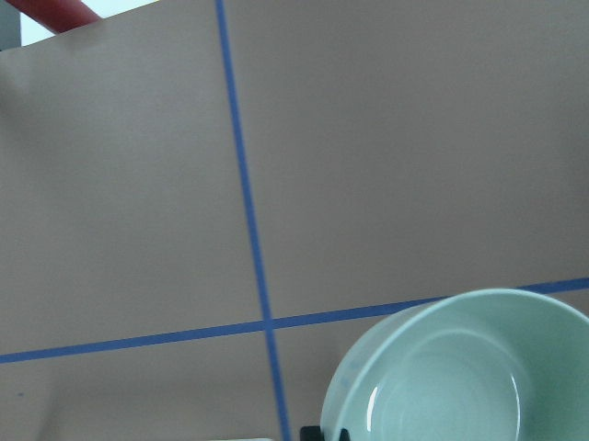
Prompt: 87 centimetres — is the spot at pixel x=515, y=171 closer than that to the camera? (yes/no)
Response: Yes

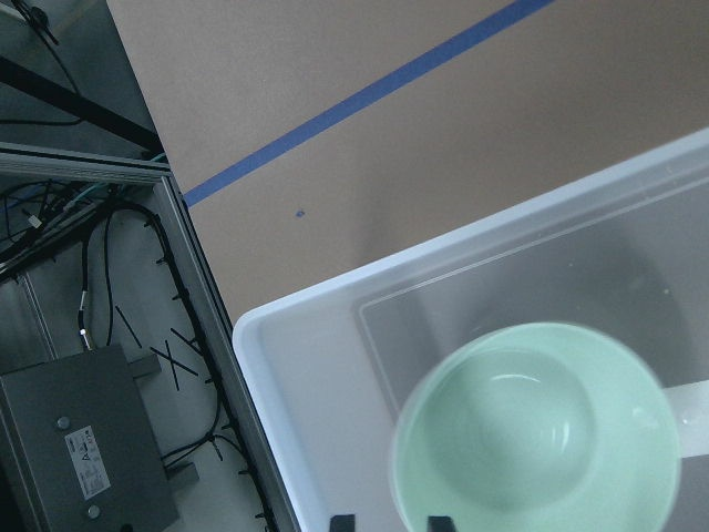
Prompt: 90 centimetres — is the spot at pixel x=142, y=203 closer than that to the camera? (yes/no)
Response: No

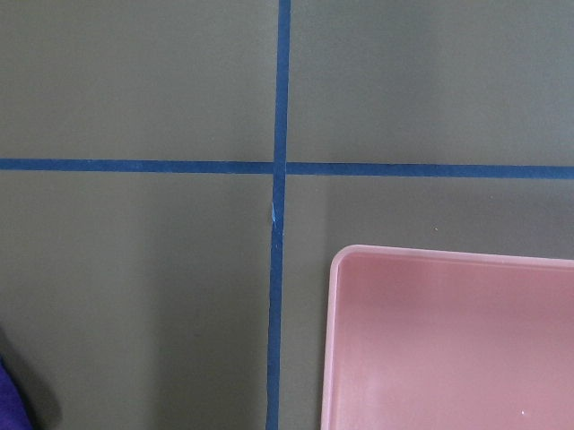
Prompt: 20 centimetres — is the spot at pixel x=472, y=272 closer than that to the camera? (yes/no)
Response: No

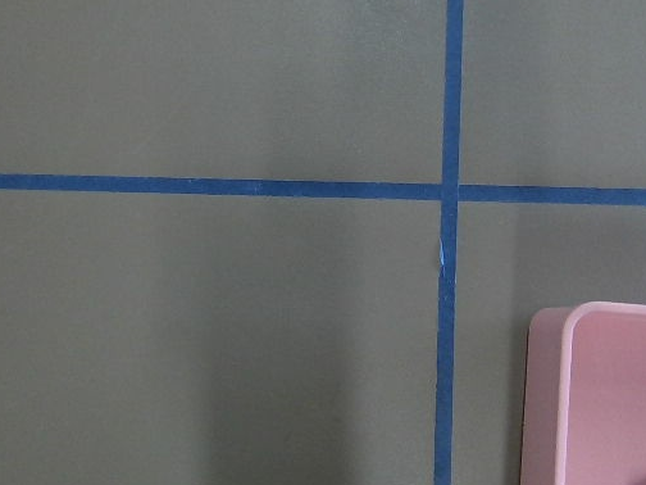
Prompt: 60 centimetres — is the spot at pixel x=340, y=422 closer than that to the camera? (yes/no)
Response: Yes

